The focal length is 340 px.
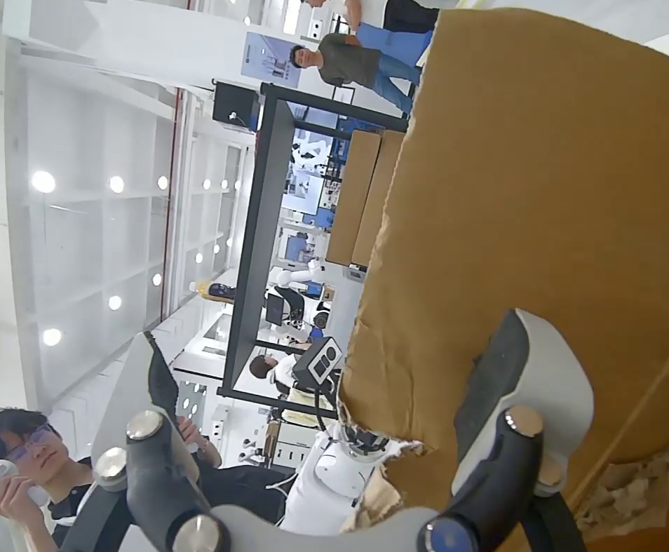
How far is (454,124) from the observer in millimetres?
116

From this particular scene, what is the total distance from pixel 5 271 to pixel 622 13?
503.9cm

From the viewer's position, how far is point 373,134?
2.347 ft

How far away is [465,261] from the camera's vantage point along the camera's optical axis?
124 mm

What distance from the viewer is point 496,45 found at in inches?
4.27

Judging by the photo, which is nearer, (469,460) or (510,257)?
(469,460)

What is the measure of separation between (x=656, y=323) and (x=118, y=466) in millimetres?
174

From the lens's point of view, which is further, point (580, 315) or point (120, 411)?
point (580, 315)

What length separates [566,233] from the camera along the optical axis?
116mm

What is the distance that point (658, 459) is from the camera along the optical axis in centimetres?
13.1

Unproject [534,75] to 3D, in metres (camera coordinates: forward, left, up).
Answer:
(0.109, -0.066, 0.066)

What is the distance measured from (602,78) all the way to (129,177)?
5.504 metres

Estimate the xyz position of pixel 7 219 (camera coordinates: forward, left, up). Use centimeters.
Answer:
(327.8, 322.9, 55.9)

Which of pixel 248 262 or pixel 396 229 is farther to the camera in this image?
pixel 248 262

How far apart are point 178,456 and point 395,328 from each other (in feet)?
0.288

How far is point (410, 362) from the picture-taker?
0.138 meters

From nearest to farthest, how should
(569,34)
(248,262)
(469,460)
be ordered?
(469,460) → (569,34) → (248,262)

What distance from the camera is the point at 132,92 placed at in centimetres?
426.6

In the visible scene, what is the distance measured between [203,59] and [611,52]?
413.0 cm

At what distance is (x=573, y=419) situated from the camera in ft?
0.239

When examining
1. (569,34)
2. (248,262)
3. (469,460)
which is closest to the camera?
(469,460)

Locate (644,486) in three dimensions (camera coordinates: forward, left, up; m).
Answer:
(0.133, -0.135, -0.092)

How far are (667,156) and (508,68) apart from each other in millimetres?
61
